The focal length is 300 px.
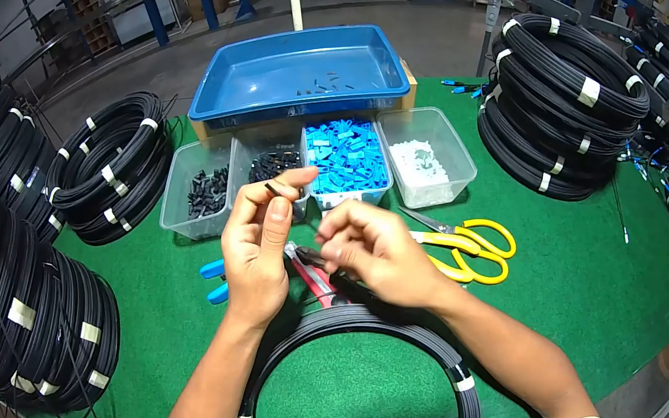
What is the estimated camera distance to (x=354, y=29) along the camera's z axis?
56.0 centimetres

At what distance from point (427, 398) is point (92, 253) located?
0.638 metres

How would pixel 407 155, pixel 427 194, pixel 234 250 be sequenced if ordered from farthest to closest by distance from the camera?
1. pixel 407 155
2. pixel 427 194
3. pixel 234 250

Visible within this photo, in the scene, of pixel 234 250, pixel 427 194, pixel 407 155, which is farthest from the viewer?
pixel 407 155

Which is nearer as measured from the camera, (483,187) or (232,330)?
(232,330)

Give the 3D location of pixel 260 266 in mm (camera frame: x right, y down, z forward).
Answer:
(-58, 45, 229)

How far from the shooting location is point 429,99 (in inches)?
23.73

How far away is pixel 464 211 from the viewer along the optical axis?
1.467ft

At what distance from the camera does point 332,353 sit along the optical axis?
13.48 inches

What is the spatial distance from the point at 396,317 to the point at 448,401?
13.0cm

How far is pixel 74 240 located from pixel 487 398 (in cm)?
81.7

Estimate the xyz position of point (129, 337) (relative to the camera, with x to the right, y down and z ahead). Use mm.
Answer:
(-324, 198, 362)

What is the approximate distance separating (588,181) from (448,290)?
1.359 ft

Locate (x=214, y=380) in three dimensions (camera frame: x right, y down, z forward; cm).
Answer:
(-11.3, 16.0, 23.5)

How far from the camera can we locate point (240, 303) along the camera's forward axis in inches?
9.23

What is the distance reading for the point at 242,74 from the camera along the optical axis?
0.566 meters

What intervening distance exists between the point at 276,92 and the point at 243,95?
2.41 inches

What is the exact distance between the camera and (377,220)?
25.8cm

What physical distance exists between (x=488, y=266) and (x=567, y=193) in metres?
0.232

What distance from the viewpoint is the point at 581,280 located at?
0.345 m

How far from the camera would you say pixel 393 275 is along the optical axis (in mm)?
246

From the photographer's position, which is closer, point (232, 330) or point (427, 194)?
point (232, 330)
